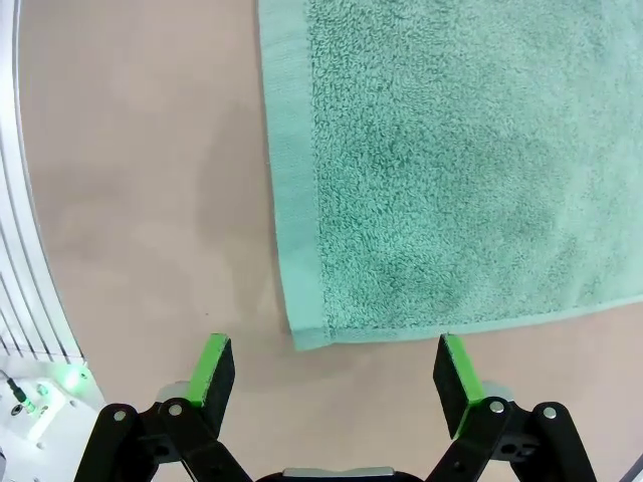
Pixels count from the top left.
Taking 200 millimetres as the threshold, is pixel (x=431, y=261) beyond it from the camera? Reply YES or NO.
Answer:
NO
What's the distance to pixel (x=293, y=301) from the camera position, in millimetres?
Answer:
159 millimetres
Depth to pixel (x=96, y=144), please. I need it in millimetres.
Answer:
126 millimetres
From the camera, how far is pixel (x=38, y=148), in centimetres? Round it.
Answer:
12 centimetres
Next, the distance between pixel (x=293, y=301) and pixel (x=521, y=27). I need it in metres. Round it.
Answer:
0.16 metres
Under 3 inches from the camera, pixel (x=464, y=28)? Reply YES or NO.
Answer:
NO
